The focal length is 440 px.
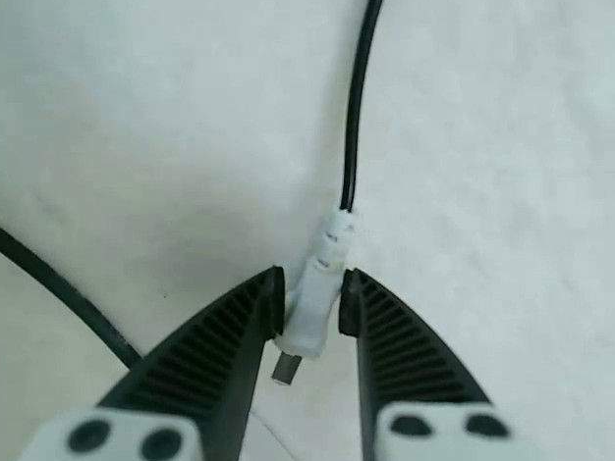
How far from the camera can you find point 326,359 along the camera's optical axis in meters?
0.15

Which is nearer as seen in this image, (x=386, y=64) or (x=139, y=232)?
(x=386, y=64)

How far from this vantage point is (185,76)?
11.2 centimetres

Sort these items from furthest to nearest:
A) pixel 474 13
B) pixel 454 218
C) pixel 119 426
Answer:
1. pixel 454 218
2. pixel 474 13
3. pixel 119 426

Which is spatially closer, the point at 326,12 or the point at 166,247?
the point at 326,12

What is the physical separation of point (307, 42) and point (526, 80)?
55 millimetres

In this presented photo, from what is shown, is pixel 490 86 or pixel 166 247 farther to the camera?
pixel 166 247

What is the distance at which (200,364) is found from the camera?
9.6 centimetres

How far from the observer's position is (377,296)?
0.12 meters

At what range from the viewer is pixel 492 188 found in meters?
0.12

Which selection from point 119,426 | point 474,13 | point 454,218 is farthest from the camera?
point 454,218

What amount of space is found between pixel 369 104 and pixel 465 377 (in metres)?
0.07

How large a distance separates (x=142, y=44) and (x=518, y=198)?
0.11 metres

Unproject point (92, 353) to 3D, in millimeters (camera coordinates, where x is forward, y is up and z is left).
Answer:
(151, -41, 72)

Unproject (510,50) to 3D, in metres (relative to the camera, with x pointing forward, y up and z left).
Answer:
(0.107, 0.044, -0.049)

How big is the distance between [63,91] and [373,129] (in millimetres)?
81

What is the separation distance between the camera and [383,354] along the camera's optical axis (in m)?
0.10

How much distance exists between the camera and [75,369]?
0.15m

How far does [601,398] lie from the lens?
149mm

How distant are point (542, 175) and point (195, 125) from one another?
3.68 inches

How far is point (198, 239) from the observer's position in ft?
0.43

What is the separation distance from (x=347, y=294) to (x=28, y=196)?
9.5 cm

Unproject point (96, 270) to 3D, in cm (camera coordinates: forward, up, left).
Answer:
(13.7, -1.2, 6.4)
